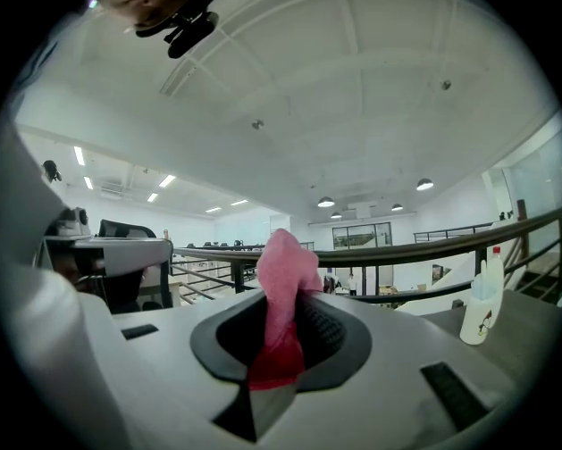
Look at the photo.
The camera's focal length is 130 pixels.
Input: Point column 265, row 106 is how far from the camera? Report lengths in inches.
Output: 82.6 inches
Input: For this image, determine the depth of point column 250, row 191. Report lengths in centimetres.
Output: 324.9 centimetres
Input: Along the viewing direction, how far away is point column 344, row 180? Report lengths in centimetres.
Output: 474.2 centimetres
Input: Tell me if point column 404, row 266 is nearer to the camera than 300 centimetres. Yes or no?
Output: no
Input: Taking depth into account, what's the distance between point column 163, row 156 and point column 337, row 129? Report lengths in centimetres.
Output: 352.7 centimetres
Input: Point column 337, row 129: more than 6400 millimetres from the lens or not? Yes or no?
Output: no
